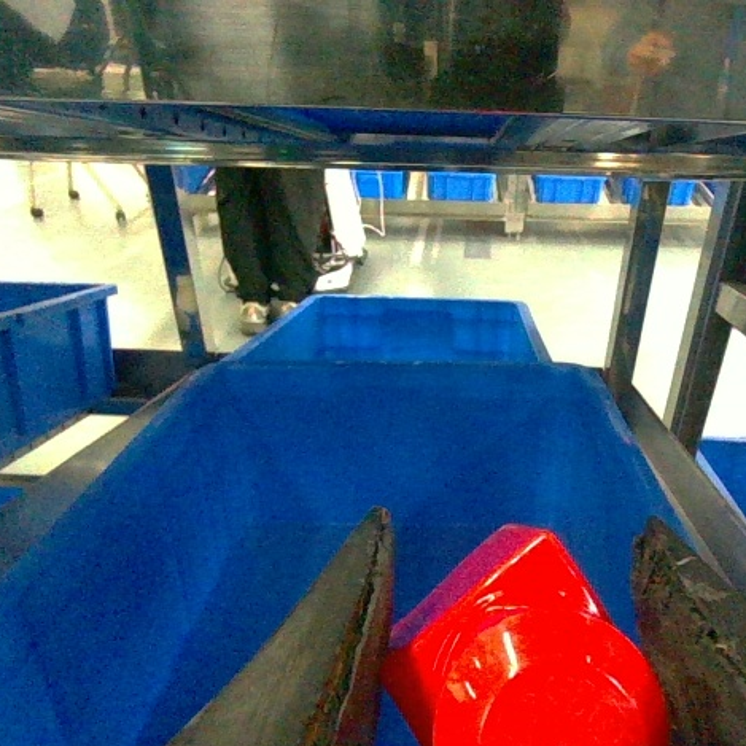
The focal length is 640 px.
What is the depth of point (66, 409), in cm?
86.1
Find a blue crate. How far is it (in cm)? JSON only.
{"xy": [330, 326], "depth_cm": 100.5}
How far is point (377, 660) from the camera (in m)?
0.086
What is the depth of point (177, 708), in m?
0.409
